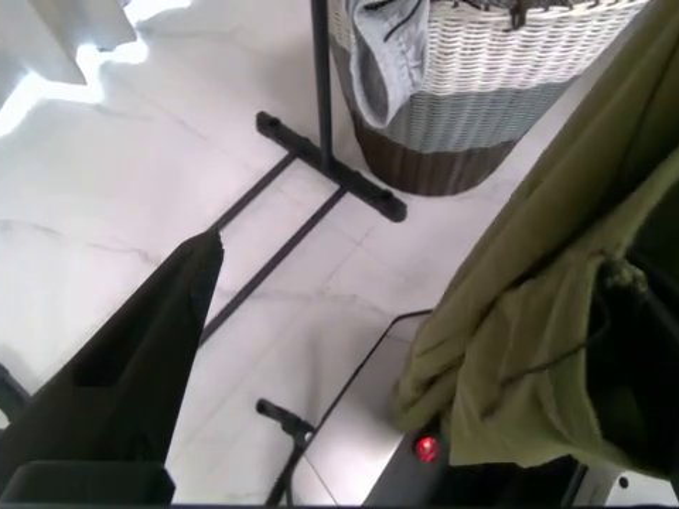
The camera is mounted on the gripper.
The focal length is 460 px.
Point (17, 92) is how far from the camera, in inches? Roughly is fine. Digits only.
40
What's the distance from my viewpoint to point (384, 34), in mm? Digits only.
564
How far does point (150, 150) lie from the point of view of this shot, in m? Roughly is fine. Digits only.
1.02
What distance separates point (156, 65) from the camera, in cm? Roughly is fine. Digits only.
111
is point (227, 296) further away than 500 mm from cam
yes
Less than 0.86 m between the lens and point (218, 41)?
no
